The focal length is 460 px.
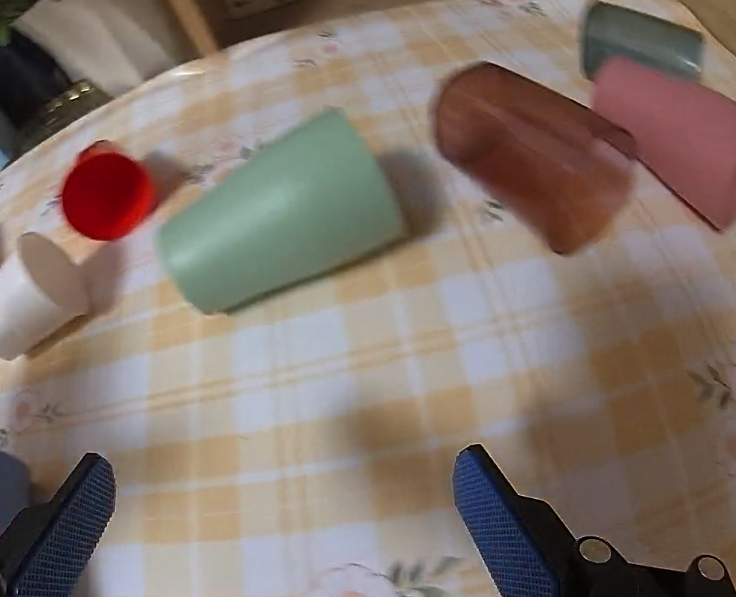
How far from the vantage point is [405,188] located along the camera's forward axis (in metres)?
0.26

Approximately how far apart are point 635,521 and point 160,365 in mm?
238

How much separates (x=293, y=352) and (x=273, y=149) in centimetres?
9.5

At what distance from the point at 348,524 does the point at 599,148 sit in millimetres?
189

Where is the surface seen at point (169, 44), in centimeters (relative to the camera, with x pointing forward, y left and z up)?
(40.9, 19.6, 27.8)

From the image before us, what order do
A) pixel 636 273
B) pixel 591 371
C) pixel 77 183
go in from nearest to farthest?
pixel 591 371
pixel 636 273
pixel 77 183

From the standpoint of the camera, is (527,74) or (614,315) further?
(527,74)

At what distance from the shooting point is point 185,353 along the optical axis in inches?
8.87

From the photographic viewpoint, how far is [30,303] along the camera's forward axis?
0.21 m

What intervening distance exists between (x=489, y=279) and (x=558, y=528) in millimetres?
151

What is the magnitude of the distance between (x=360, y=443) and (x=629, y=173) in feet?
0.61

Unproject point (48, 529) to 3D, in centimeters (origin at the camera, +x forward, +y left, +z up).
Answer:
(6.5, 6.0, -4.4)

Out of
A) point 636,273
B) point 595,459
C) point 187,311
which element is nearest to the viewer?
point 595,459

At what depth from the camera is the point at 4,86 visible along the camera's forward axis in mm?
504

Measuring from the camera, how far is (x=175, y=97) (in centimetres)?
38.6

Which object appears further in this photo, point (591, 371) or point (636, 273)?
point (636, 273)

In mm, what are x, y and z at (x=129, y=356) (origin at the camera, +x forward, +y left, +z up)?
(231, 131, -31)

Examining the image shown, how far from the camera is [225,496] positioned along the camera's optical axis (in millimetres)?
180

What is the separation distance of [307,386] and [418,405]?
0.167ft

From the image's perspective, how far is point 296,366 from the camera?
0.21 meters

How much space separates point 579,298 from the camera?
0.674ft

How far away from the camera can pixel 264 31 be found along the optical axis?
1.673 ft

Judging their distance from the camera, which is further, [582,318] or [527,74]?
[527,74]
